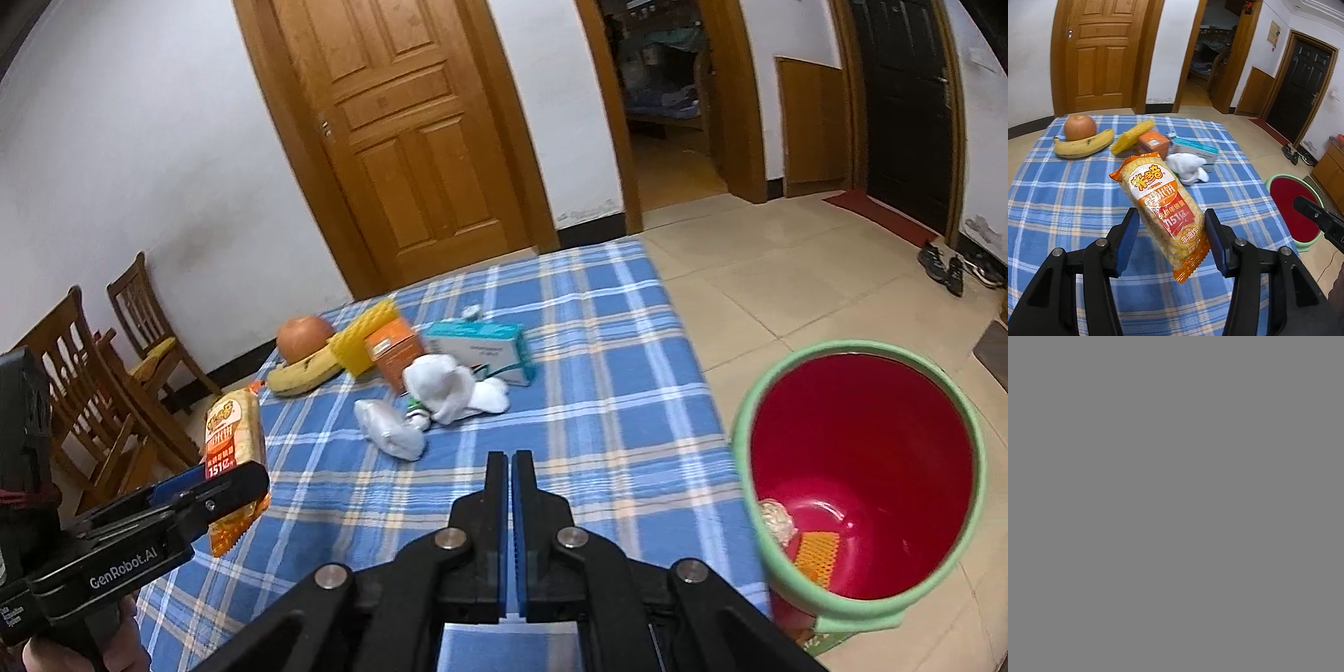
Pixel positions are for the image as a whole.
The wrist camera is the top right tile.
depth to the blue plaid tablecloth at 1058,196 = 21 cm
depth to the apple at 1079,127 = 27 cm
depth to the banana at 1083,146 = 26 cm
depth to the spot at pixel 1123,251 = 7 cm
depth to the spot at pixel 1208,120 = 196 cm
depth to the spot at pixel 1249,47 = 155 cm
